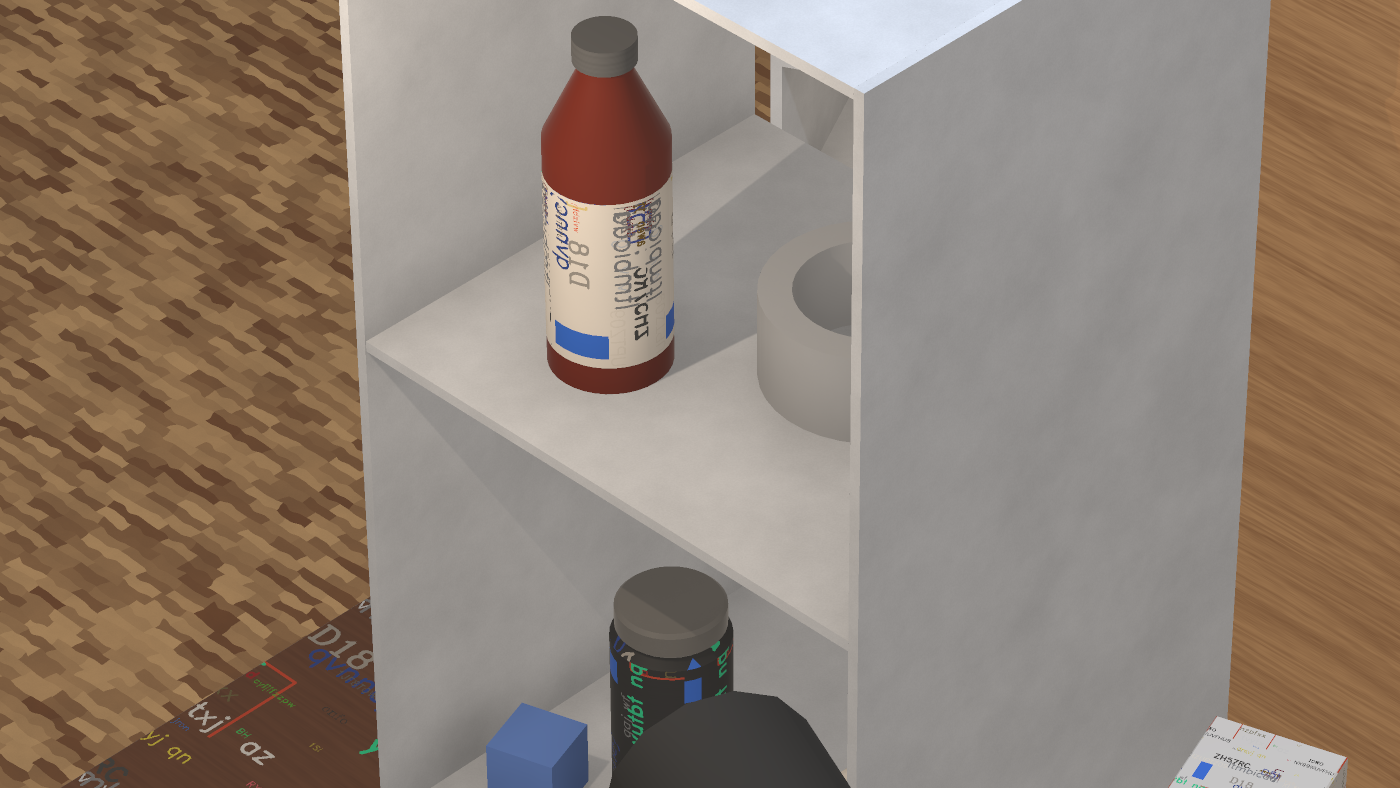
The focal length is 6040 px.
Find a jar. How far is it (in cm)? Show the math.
Pixel: (666, 649)
Opposite edges: (610, 670), (733, 668)
Size in pixels = sqrt((733 - 610)^2 + (670 - 668)^2) = 123 px
Physical size ≈ 6.0 cm
Distance from the camera = focal length * physical size / size in pixels = 6040 * 6.0 / 123 = 294.6 cm
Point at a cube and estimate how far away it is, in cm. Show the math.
Pixel: (538, 751)
Opposite edges: (486, 745), (587, 745)
Size in pixels = 587 - 486 = 101 px
Physical size ≈ 5.1 cm
Distance from the camera = focal length * physical size / size in pixels = 6040 * 5.1 / 101 = 305.0 cm
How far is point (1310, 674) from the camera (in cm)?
340.2
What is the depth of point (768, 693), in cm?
306.6
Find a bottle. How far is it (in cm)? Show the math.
Pixel: (607, 219)
Opposite edges: (543, 206), (672, 203)
Size in pixels = sqrt((672 - 543)^2 + (206 - 203)^2) = 129 px
Physical size ≈ 5.8 cm
Distance from the camera = focal length * physical size / size in pixels = 6040 * 5.8 / 129 = 271.6 cm
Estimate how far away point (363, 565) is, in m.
4.225
